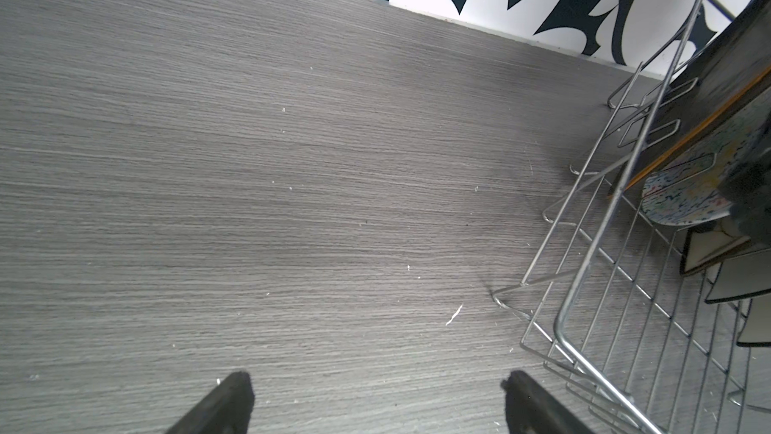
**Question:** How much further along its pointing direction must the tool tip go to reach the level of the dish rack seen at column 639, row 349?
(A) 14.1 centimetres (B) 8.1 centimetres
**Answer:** (A) 14.1 centimetres

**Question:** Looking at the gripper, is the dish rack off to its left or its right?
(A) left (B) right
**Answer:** (B) right

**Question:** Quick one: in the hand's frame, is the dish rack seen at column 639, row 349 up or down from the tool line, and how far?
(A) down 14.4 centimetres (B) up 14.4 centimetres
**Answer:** (A) down 14.4 centimetres

